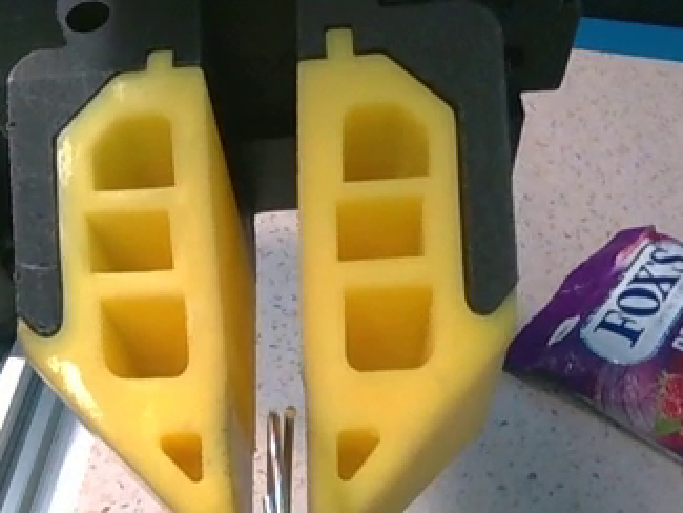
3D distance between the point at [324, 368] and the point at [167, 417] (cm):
2.0
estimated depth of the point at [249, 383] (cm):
12.0
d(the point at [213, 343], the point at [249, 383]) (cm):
2.2
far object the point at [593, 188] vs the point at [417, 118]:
point at [593, 188]
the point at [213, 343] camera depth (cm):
10.0
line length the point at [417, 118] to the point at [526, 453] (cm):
29.7
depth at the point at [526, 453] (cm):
37.3
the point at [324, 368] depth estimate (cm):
9.8
